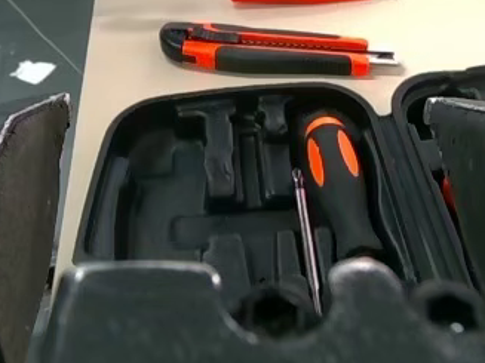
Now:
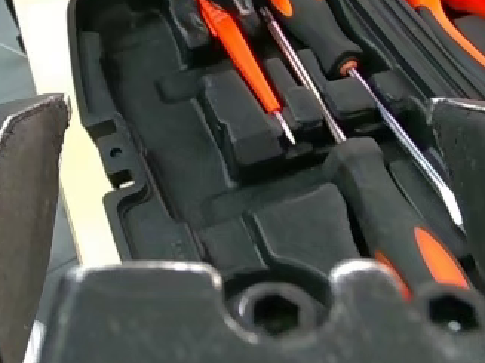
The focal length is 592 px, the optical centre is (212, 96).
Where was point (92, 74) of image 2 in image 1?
[106, 203]
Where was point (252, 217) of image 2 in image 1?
out of view
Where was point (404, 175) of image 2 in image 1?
out of view
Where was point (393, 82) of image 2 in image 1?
hidden
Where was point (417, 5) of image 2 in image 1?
hidden
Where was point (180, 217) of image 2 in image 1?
out of view
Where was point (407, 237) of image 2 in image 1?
out of view
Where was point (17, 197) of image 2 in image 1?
on the gripper
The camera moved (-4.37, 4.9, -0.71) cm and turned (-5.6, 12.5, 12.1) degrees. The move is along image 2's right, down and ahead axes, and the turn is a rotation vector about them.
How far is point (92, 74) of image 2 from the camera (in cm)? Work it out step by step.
Same point in image 1: (106, 203)
Lens distortion: small
Corrected for the turn = (106, 203) rotated by (5.6, -12.5, -12.1) degrees = (-11, 184)
Shift in y = 184 - 74 = 110 px
Pixels from centre = 184 - 96 = 88 px
Depth = (focal length * move down - pixels from centre * move ahead) / shift = (592 * 4.9 - 88 * (-0.71)) / 110 = (2900.8 - (-62.48)) / 110 = 2963.28 / 110 = 26.9 cm
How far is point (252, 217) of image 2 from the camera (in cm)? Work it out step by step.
Same point in image 1: out of view, so can't triangulate
Depth: about 21.6 cm
